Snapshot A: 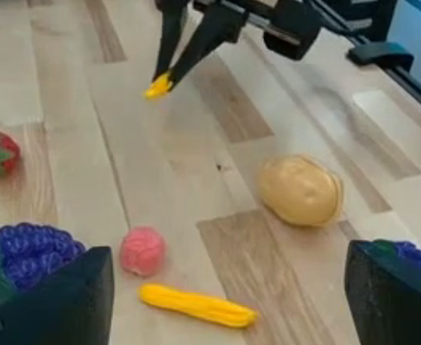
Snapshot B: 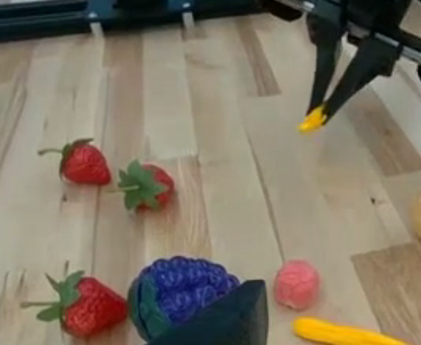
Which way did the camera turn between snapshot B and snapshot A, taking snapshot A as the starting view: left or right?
left

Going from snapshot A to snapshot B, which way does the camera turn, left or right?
left

